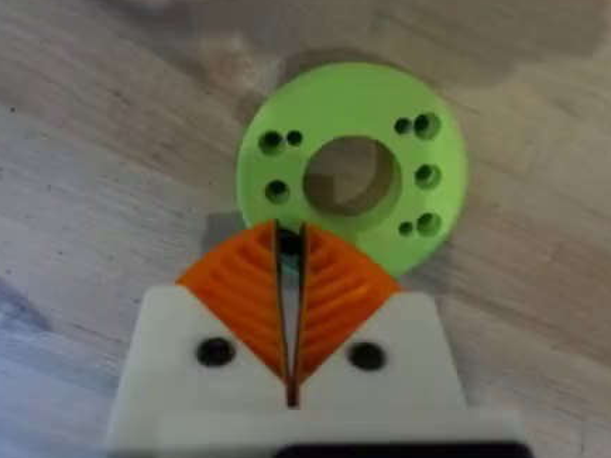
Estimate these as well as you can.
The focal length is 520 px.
- Is it the point at column 28, row 385 or the point at column 536, row 14 that's farther from the camera?
- The point at column 28, row 385 is the more distant one.
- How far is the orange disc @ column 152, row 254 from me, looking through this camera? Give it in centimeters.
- I can't tell, because I don't see any orange disc.
- If I'm looking through this camera, how far away is the point at column 583, row 276? Give it in centimeters.
- Estimated at 24.0 cm.
- I'd like the distance from the camera to the lime-green disc @ column 354, row 165. Give it in centimeters.
- Roughly 21.3 cm from the viewpoint.
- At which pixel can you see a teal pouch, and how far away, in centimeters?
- I can't find the teal pouch in this picture.
